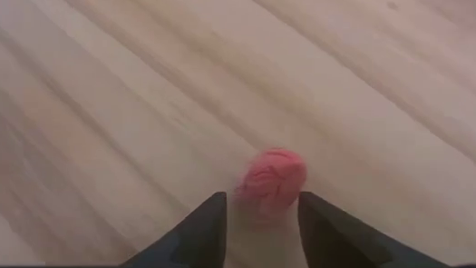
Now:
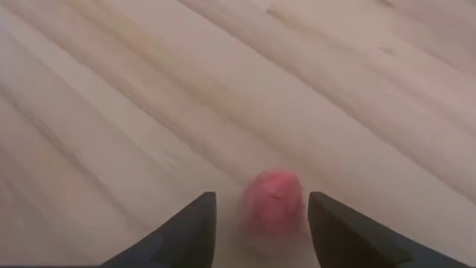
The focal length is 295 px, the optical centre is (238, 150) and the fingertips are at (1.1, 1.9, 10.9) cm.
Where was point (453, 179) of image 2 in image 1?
[454, 138]
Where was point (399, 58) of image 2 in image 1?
[404, 14]
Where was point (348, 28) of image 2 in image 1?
out of view
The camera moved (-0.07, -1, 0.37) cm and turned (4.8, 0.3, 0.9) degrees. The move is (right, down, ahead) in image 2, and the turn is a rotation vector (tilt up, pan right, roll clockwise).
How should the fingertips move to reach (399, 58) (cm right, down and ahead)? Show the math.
Match in image 1: (404, 14)
Lens distortion: small
Without the rotation = (404, 14) rotated by (-4.8, -0.3, -0.9) degrees = (394, 41)
Parallax in y = 41 - 58 = -17 px
Pixels from centre = 41 - 150 = -109 px
Depth = (focal length * move down - pixels from centre * move ahead) / parallax = (295 * (-1) - (-109) * 0.37) / (-17) = (-295 - (-40.33)) / (-17) = -254.67 / (-17) = 15.0 cm
Right of the camera = (x - centre x) * depth / focal length = (399 - 238) * 15.0 / 295 = 8.2 cm
Down from the camera = (y - centre y) * depth / focal length = (58 - 150) * 15.0 / 295 = -4.7 cm
Offset = (right, down, depth) - fingertips = (8.2, -4.7, 15.0) - (1.1, 1.9, 10.9) = (7.1, -6.6, 4.1) cm
Between the fingers? no
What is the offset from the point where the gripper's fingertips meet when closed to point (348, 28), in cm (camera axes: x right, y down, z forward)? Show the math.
Match in image 1: out of view, so can't triangulate
Estimated depth: about 14.8 cm
Right of the camera = (x - centre x) * depth / focal length = (348 - 238) * 14.8 / 295 = 5.5 cm
Down from the camera = (y - centre y) * depth / focal length = (28 - 150) * 14.8 / 295 = -6.1 cm
Offset = (right, down, depth) - fingertips = (5.5, -6.1, 14.8) - (1.1, 1.9, 10.9) = (4.4, -8.0, 3.9) cm
Between the fingers? no
